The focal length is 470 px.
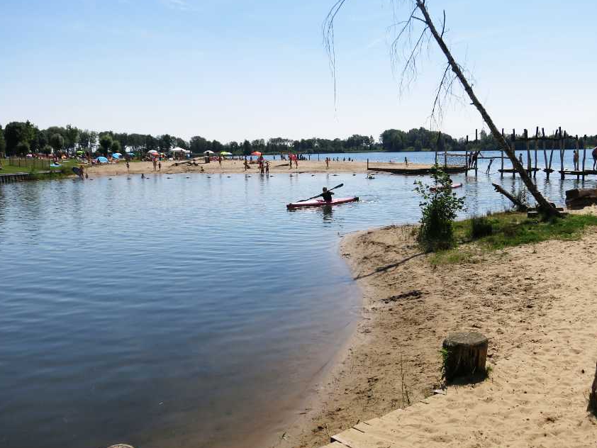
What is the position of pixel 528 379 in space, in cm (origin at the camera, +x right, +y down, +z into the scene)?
(295, 200, 583)

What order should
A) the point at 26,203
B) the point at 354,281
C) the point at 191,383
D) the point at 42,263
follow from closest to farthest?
the point at 191,383, the point at 354,281, the point at 42,263, the point at 26,203

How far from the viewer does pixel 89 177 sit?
68.4 m

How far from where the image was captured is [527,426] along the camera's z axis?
4786 millimetres

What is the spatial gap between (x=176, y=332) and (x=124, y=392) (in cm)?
246

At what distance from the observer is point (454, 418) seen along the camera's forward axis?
515 centimetres

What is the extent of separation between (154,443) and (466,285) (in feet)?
24.9

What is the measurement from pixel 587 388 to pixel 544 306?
3513 mm

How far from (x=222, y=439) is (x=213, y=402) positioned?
100 centimetres

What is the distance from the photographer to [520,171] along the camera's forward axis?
1748 centimetres

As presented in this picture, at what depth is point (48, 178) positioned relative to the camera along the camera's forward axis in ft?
205

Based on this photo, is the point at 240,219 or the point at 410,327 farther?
the point at 240,219

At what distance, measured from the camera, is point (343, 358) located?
333 inches

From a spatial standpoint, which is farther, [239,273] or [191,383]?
[239,273]

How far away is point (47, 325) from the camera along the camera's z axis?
438 inches

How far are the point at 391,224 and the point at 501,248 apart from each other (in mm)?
9567

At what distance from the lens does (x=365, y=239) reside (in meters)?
18.6

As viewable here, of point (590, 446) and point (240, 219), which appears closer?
point (590, 446)

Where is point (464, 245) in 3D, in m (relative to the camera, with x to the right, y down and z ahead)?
(5.29, 0.69, 14.56)

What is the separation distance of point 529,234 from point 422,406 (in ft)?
33.9

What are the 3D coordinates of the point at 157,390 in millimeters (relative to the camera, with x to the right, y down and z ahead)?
(-2235, 2660, 7757)

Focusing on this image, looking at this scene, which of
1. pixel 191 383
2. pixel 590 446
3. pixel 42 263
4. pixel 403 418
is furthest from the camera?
pixel 42 263

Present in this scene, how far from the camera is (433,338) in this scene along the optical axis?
332 inches
